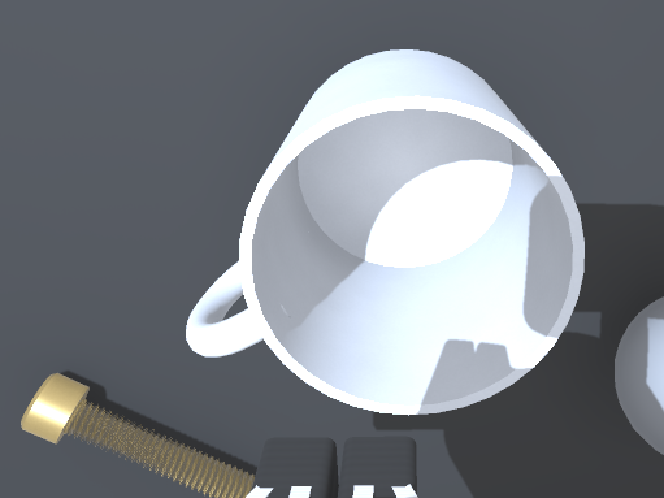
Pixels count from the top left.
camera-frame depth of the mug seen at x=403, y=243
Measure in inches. 10.9
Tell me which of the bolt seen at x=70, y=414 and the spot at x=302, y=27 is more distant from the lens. bolt seen at x=70, y=414
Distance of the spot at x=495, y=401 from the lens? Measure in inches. 12.0
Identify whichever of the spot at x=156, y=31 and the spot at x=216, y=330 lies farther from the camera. spot at x=156, y=31
